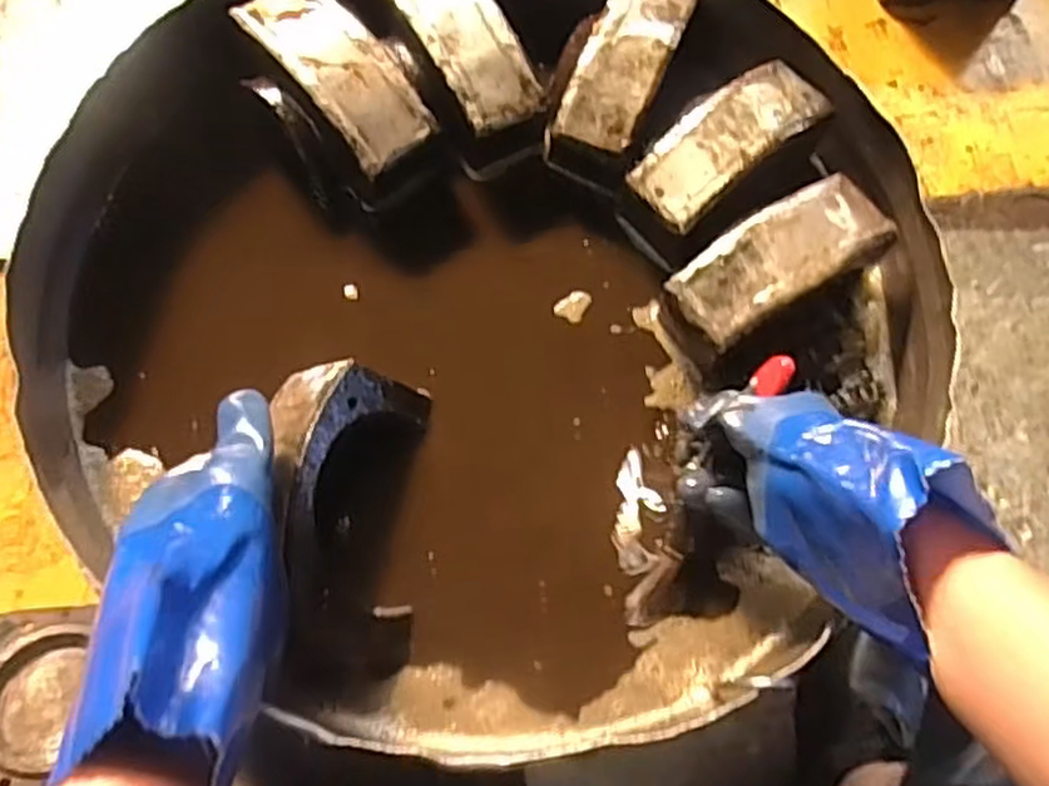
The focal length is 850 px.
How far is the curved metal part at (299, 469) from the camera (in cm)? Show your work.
Edges: (355, 360), (327, 675)
Real size ≈ 19.3 cm
Apparent size = √((355 - 327)² + (675 - 360)²) = 316 px
Distance from the camera = focal length · real size / apparent size = 850 · 19.3 / 316 = 51.9 cm
